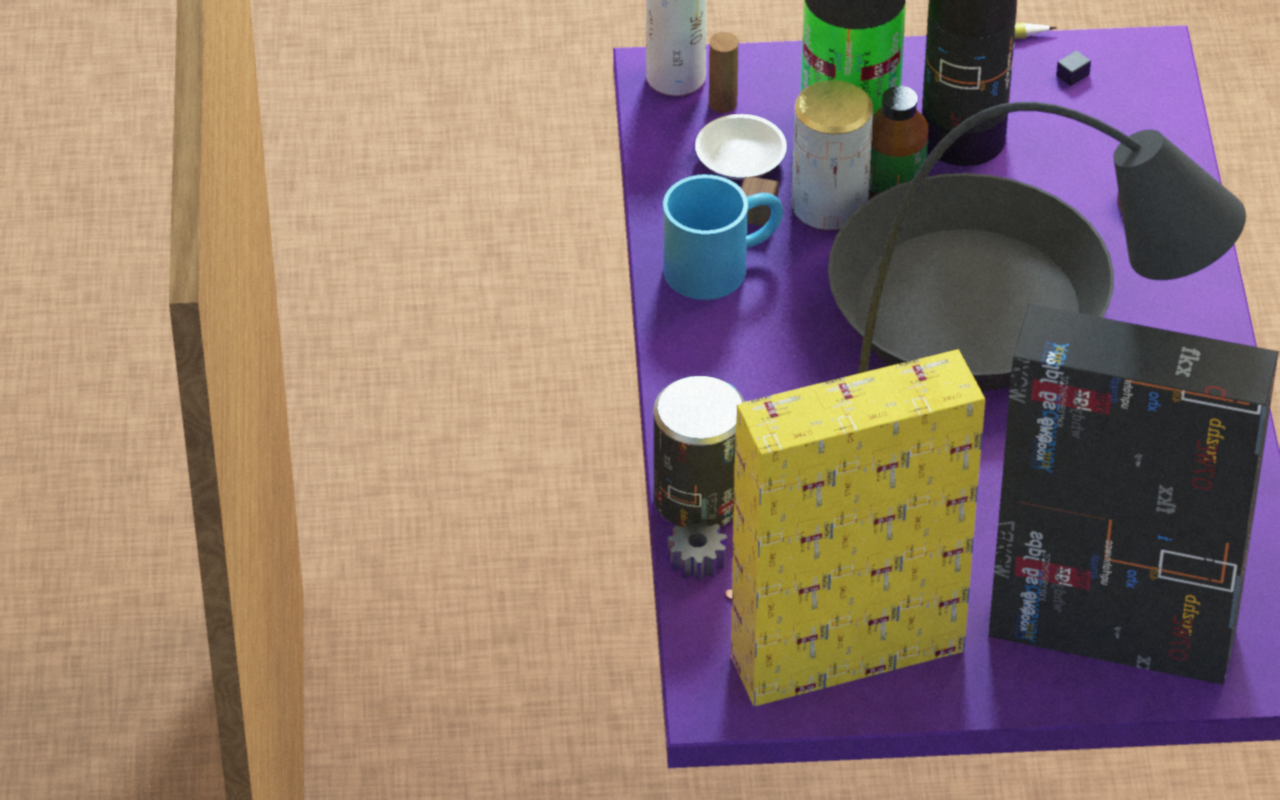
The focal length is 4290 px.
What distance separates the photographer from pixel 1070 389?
3.161 meters

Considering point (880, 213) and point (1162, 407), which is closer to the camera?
point (1162, 407)

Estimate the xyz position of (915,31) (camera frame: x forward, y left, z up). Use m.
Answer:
(4.986, -0.320, 0.428)

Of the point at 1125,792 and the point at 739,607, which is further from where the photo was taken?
the point at 1125,792

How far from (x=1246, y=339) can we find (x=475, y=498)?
112.0 cm

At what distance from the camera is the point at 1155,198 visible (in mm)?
3140

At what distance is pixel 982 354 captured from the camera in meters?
3.592

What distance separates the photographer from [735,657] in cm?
335.6

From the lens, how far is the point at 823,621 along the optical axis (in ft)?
10.790

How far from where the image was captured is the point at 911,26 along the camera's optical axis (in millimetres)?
4992

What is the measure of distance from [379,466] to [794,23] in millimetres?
834

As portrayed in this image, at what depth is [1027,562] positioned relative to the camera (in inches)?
130.28

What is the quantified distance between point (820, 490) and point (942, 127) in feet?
2.116

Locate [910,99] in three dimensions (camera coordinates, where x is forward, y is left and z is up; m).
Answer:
(3.654, -0.230, 0.256)

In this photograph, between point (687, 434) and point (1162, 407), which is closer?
point (1162, 407)

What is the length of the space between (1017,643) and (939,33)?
57.9cm

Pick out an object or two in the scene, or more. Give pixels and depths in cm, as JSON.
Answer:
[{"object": "box", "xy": [854, 526], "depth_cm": 322.0}, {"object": "can", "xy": [831, 153], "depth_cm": 362.9}]

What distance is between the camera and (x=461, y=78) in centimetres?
493.2
